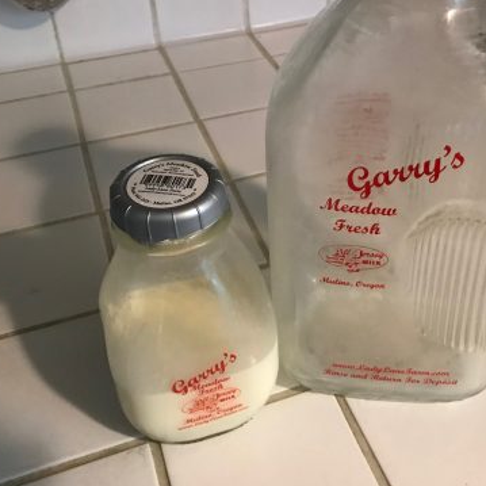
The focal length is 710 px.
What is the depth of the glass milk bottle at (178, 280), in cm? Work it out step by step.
Edges: (154, 155), (210, 437)
True span ≈ 14.4 cm
Span in pixels = √((210 - 154)² + (437 - 155)²) = 288 px
Depth = focal length × true span / span in pixels = 710 × 14.4 / 288 = 35.5 cm
